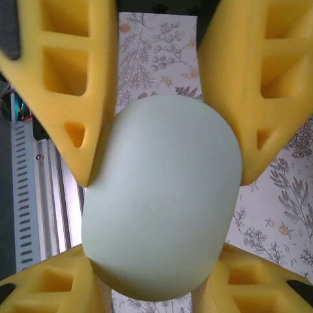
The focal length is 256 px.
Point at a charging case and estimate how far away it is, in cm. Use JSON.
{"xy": [161, 196], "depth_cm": 6.6}
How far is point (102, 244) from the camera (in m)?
0.070
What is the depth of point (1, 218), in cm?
38.7
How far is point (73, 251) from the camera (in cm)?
8.0
